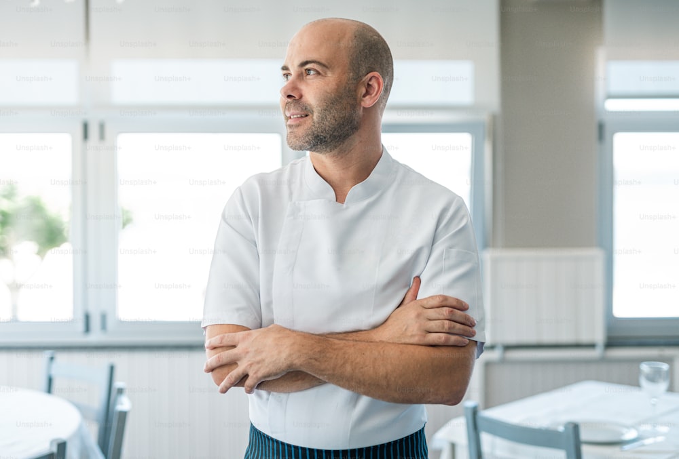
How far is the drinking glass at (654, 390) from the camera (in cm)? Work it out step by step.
Endpoints: (654, 361), (654, 435)
Physical size ≈ 23.8 cm
Size in the image = 435 - 361 = 74 px
Focal length ≈ 690 px
Depth = focal length · physical size / size in the image = 690 · 23.8 / 74 = 221.9 cm
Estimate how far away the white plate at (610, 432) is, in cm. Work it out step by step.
Endpoints: (578, 432), (638, 433)
Physical size ≈ 17.6 cm
Size in the image = √((638 - 578)² + (433 - 432)²) = 60 px
Depth = focal length · physical size / size in the image = 690 · 17.6 / 60 = 202.4 cm
